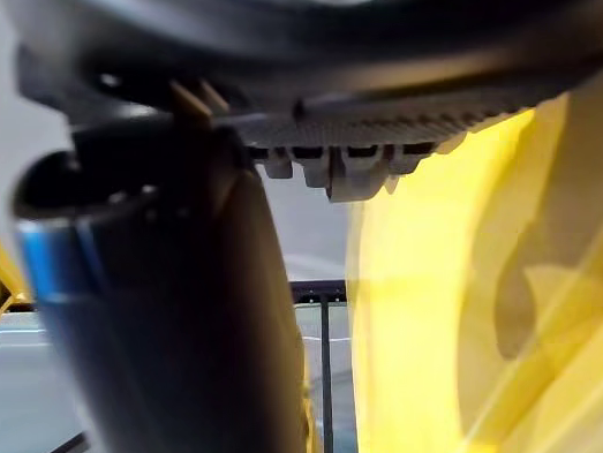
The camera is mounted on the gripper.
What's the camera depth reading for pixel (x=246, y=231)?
~6.1 cm
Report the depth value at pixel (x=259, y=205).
~6.7 cm
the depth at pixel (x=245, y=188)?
~6.3 cm
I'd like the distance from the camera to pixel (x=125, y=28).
~5.0 cm
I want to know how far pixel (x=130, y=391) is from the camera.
~5.4 cm
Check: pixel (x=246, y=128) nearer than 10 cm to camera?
yes
